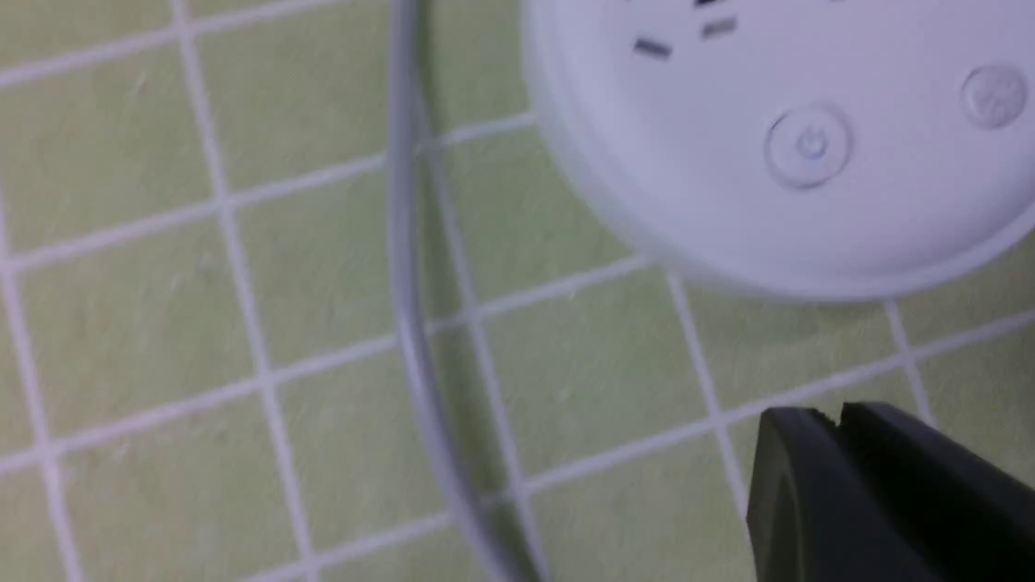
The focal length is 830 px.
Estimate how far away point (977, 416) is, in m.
0.200
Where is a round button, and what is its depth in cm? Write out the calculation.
Pixel: (808, 149)
Edges: (767, 157), (851, 137)
Span in pixels = √((851 − 767)² + (157 − 137)²) = 86 px
Actual span ≈ 1.8 cm
Depth = focal length × actual span / span in pixels = 830 × 1.8 / 86 = 17.4 cm
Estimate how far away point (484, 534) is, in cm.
18.2
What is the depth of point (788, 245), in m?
0.171
